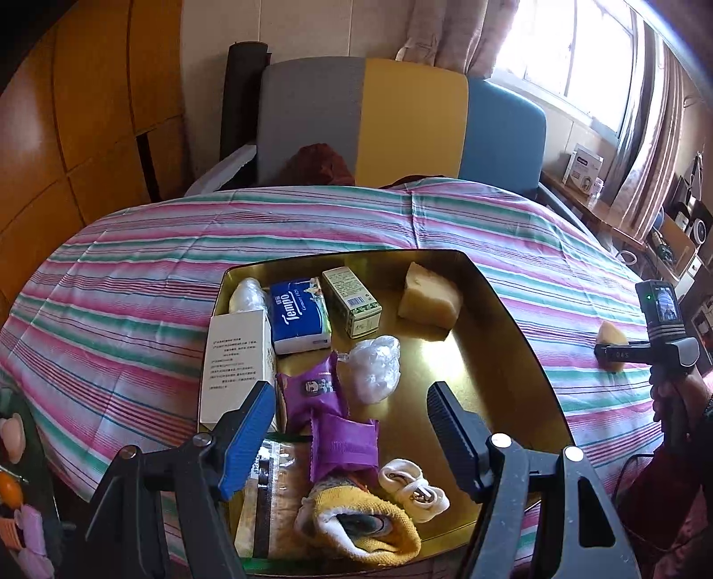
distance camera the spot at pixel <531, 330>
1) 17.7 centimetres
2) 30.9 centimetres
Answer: 2)
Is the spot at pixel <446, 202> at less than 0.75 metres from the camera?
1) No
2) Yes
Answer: 2)
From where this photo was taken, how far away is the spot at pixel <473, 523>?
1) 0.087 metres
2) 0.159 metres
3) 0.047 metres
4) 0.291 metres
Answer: 2)
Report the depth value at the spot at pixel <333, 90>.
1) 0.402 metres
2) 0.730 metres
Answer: 2)
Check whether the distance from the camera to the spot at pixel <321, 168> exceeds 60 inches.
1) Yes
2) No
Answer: 2)
